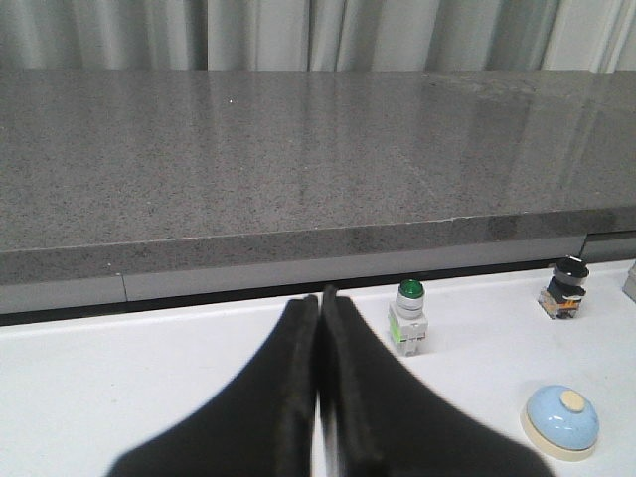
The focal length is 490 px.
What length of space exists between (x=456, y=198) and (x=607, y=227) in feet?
0.666

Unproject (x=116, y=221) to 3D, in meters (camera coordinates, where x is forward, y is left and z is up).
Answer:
(0.526, 0.217, -0.005)

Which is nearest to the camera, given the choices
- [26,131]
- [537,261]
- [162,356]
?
[162,356]

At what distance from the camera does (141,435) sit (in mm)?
420

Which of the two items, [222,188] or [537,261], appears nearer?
[222,188]

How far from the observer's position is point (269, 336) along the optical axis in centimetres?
10.0

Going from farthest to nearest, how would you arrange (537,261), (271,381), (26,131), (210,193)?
(26,131), (537,261), (210,193), (271,381)

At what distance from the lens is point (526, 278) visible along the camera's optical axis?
0.635 metres

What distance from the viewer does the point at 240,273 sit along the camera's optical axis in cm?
55.9

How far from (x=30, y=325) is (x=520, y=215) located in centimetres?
56.3

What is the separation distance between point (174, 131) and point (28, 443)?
1.541 feet

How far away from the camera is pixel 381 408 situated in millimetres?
70

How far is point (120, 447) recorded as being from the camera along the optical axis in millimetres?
409

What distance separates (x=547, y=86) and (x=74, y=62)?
1.010 meters

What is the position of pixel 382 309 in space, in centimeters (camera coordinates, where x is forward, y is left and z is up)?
(57.3, -7.4, -10.9)

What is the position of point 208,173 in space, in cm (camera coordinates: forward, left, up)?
(63.9, 14.5, 5.6)

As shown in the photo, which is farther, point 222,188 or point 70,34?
point 70,34

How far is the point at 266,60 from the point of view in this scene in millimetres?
1072

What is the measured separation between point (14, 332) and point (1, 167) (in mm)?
227

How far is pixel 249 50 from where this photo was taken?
1.072 metres

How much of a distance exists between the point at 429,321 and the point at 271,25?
73.9cm

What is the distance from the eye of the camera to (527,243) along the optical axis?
2.084 ft

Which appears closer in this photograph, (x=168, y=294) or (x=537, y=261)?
(x=168, y=294)
